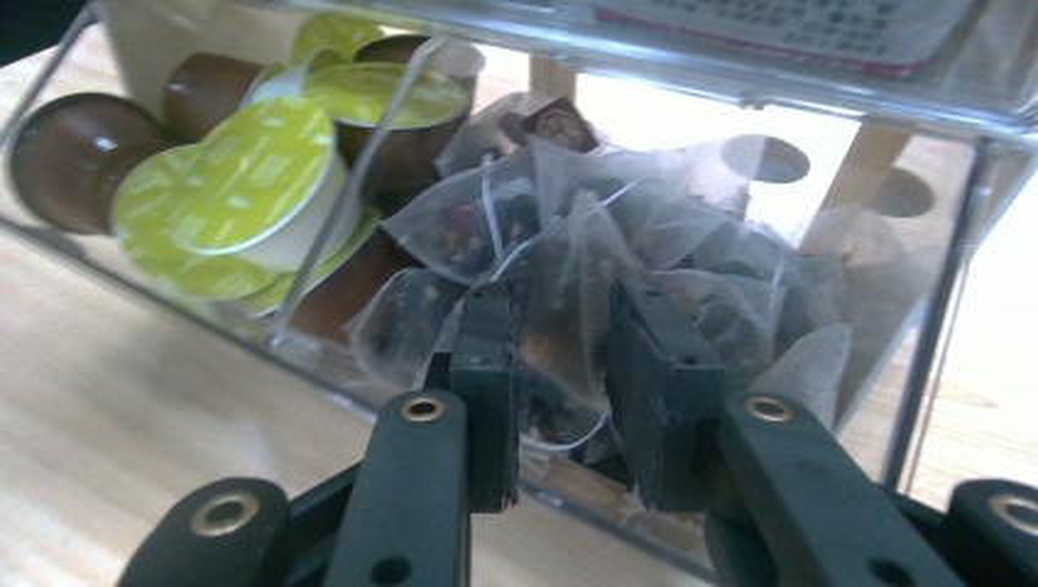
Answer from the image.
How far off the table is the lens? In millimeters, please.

177 millimetres

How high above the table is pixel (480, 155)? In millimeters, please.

83 millimetres

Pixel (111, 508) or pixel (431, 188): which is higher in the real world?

pixel (431, 188)

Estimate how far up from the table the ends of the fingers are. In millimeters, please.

89 millimetres

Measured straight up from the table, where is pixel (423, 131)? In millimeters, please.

90 millimetres

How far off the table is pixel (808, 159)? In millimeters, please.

0 millimetres

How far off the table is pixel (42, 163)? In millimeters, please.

82 millimetres

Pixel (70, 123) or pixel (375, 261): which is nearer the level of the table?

pixel (375, 261)

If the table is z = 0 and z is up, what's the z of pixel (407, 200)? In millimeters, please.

77 millimetres

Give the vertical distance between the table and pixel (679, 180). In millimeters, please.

78 millimetres

